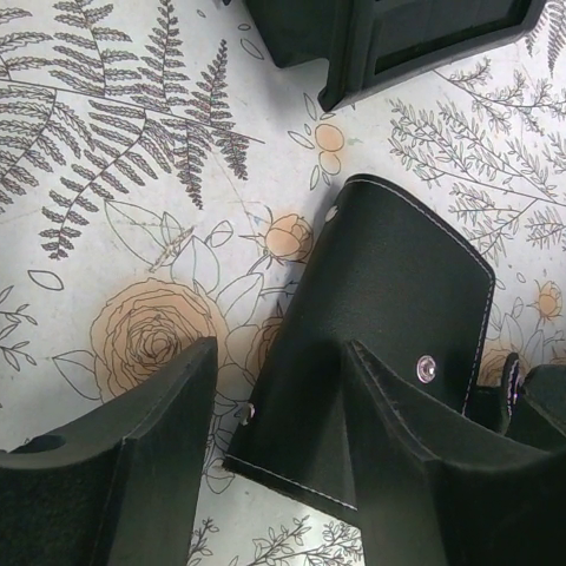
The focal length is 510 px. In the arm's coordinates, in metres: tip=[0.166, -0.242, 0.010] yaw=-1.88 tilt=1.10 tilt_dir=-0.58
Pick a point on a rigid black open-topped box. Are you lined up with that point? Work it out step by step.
Rigid black open-topped box: pixel (386, 40)
Spot straight below the gripper: (279, 352)
Offset right in the image ≈ 0.023 m
Offset up in the image ≈ 0.095 m
Image right, in the arm's axes = (cos(yaw), sin(yaw)) = (cos(-1.88), sin(-1.88)) = (-0.304, -0.953)
Image up, in the arm's axes = (-sin(yaw), cos(yaw)) = (0.953, -0.304)
Move = offset right × image right + offset up × image up = 0.023 × (-0.304, -0.953) + 0.095 × (0.953, -0.304) = (0.084, -0.051) m
New position = tip + move = (0.166, -0.242) + (0.084, -0.051) = (0.250, -0.293) m
Distance to move = √(0.084² + (-0.051)²) = 0.098 m
Lined up (within 0.02 m)? 0.098 ≥ 0.02, so no
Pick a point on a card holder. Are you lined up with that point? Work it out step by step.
Card holder: pixel (396, 283)
Spot straight below the gripper: (279, 352)
Offset right in the image ≈ 0.040 m
Offset up in the image ≈ 0.022 m
Image right, in the arm's axes = (cos(yaw), sin(yaw)) = (cos(-1.88), sin(-1.88)) = (-0.304, -0.953)
Image up, in the arm's axes = (-sin(yaw), cos(yaw)) = (0.953, -0.304)
Move = offset right × image right + offset up × image up = 0.040 × (-0.304, -0.953) + 0.022 × (0.953, -0.304) = (0.009, -0.045) m
New position = tip + move = (0.166, -0.242) + (0.009, -0.045) = (0.175, -0.287) m
Distance to move = √(0.009² + (-0.045)²) = 0.046 m
Lined up (within 0.02 m)? 0.046 ≥ 0.02, so no
